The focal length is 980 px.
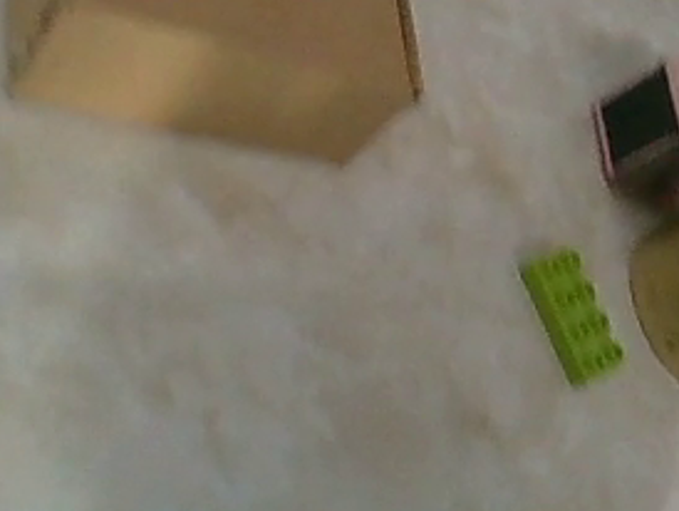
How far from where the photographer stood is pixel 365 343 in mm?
398

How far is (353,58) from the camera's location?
379 millimetres

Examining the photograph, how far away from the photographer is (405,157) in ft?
1.491

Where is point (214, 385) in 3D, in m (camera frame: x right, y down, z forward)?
(-0.045, 0.047, 0.346)

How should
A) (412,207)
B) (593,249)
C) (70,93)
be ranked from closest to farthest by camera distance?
(70,93) → (412,207) → (593,249)

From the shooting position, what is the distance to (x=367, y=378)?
1.283 ft

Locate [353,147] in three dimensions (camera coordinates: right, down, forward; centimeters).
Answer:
(0.5, -4.4, 41.3)

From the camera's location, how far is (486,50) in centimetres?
52.4

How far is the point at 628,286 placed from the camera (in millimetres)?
523

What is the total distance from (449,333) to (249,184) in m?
0.110

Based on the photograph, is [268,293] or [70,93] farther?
[268,293]

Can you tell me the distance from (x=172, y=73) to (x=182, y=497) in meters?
0.147

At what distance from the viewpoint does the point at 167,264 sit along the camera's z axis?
353 mm

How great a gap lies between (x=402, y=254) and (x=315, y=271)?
0.050 meters

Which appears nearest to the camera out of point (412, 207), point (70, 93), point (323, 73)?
point (70, 93)

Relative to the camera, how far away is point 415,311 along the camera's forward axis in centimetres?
42.2

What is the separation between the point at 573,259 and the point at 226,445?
21.6cm

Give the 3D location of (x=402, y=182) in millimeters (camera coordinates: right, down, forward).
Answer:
(27, -32, 447)

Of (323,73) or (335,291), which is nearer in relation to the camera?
(323,73)

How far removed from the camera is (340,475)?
0.365m

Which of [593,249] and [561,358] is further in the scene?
[593,249]

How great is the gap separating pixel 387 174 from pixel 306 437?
5.33 inches

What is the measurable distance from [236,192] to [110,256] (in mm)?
67
